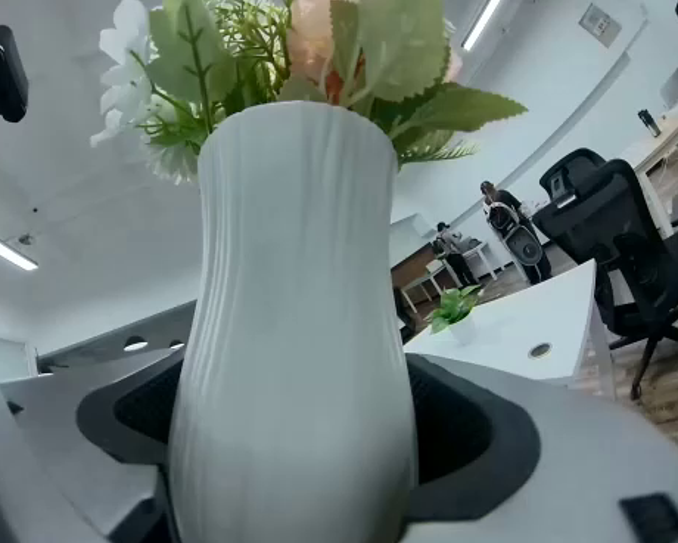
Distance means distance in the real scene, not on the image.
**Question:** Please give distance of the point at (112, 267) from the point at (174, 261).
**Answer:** 99cm

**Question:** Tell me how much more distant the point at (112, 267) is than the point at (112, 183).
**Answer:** 34cm

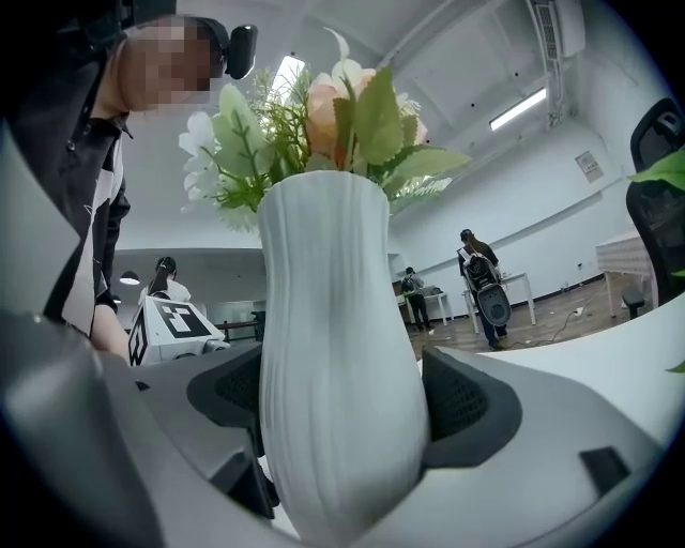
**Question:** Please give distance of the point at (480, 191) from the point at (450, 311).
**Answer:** 327cm

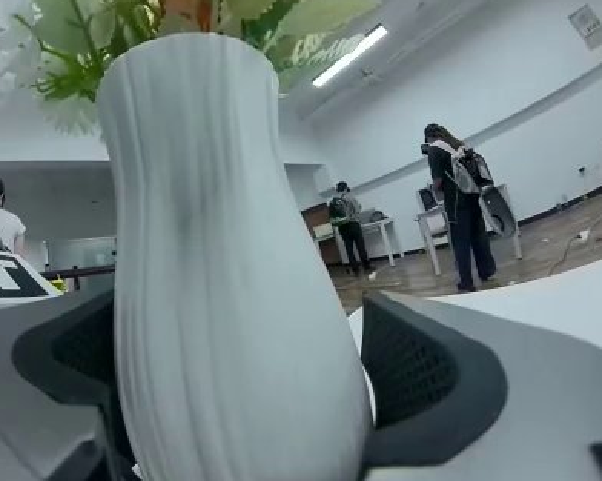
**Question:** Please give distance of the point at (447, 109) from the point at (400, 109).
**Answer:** 86cm

